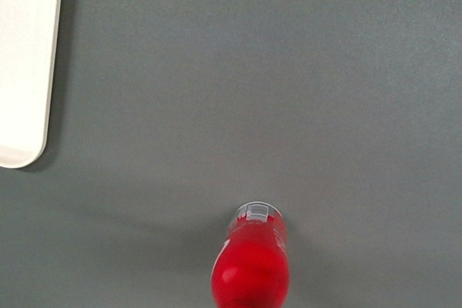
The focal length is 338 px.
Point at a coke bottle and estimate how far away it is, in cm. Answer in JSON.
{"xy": [248, 284], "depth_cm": 19.3}
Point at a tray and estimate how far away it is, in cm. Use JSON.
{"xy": [12, 80], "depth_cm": 29.4}
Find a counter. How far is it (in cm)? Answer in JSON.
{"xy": [392, 123], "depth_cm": 30.0}
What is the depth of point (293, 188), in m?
0.317
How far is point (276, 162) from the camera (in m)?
0.311
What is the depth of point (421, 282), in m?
0.339
